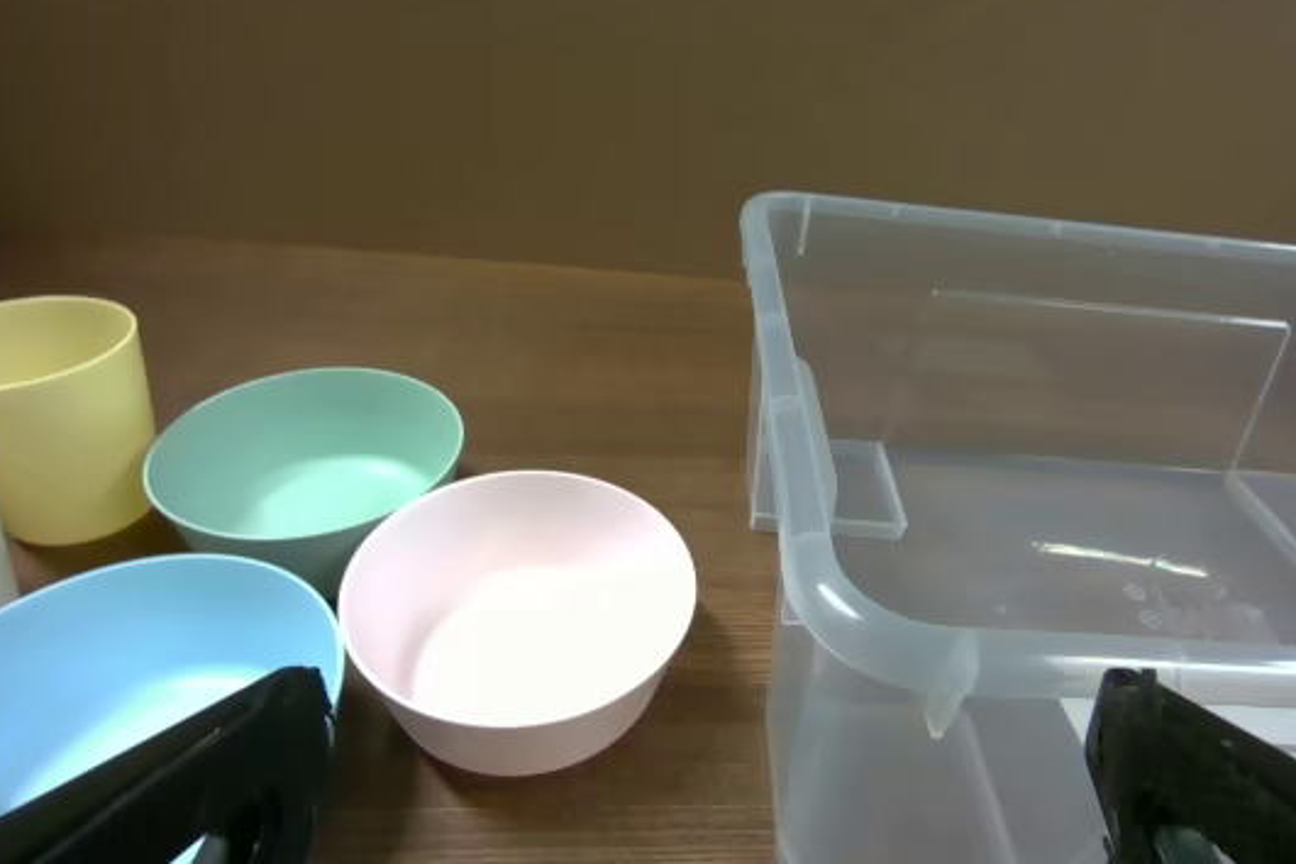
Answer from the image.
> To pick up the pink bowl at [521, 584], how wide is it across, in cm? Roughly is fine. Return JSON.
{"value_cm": 11}
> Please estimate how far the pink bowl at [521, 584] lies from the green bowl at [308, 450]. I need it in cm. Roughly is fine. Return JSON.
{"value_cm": 13}
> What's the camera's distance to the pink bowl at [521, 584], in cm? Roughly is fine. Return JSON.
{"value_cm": 32}
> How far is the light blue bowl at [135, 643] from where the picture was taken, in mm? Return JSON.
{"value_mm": 263}
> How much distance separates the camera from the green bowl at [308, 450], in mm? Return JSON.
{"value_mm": 372}
